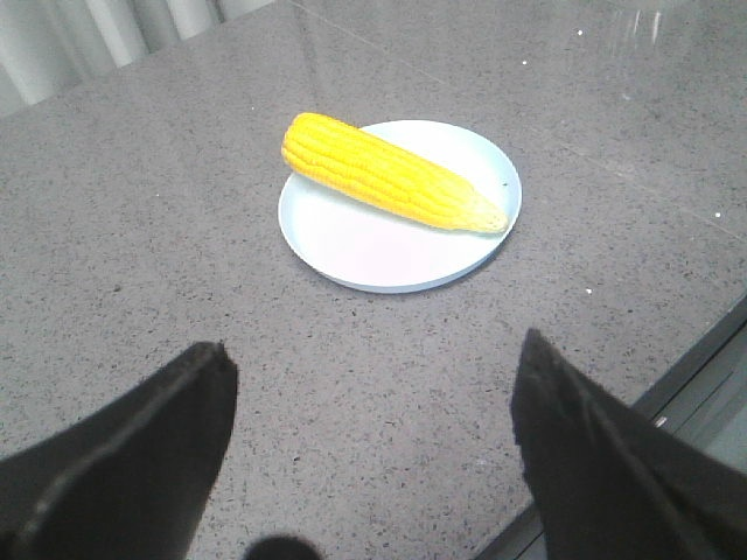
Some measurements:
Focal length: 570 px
What's the camera's distance to the plate? Tell me briefly.
I'd estimate 41.8 centimetres.
2.4 centimetres wide hole, the corn pass or not
(Y/N)
N
What would a ruler say the corn is, lengthwise? Tell me briefly.
That's around 18.0 centimetres.
